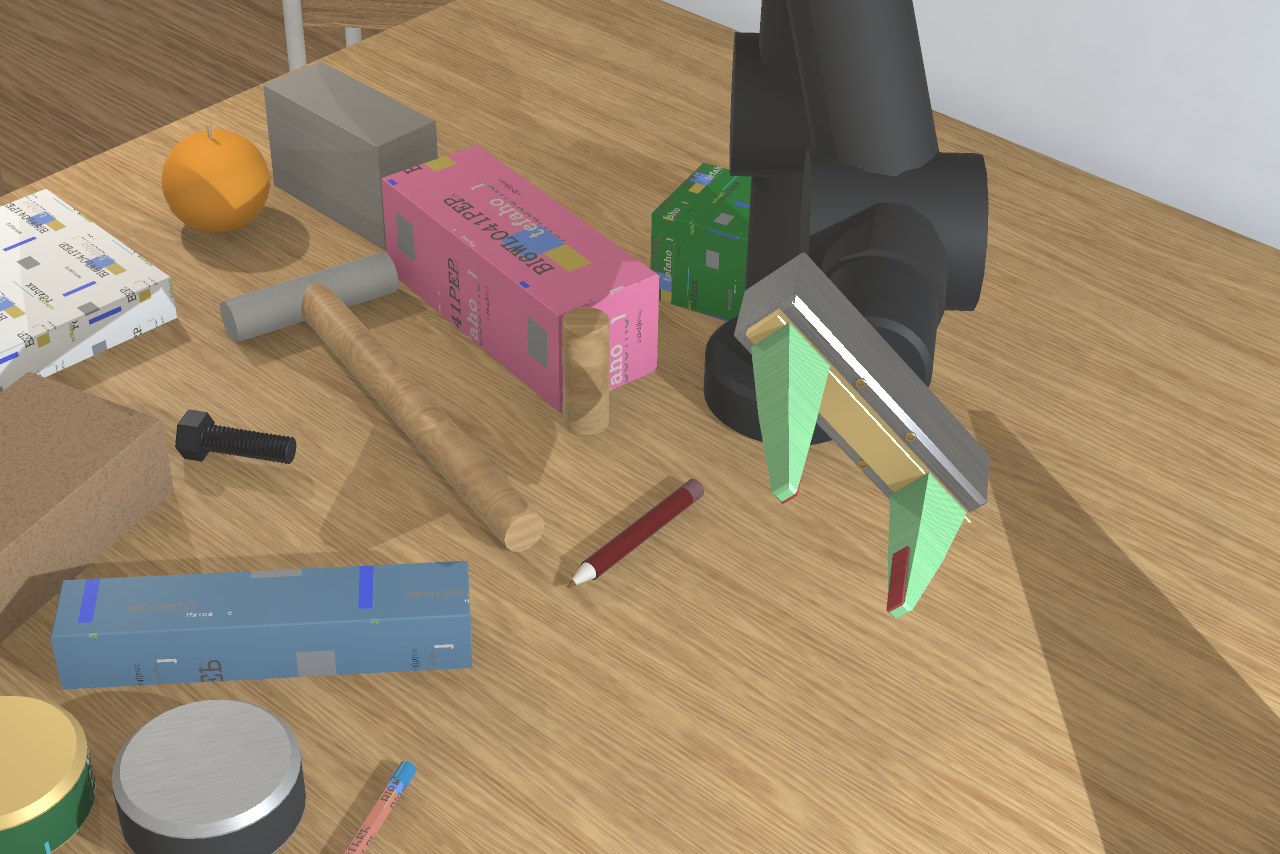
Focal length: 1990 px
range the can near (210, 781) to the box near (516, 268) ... 0.40 metres
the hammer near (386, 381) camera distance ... 1.16 metres
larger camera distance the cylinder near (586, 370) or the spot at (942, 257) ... the cylinder near (586, 370)
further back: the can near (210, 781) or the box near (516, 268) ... the box
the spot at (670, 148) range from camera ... 1.43 metres
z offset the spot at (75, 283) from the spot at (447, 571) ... 0.22 metres
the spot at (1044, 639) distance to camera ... 1.03 metres
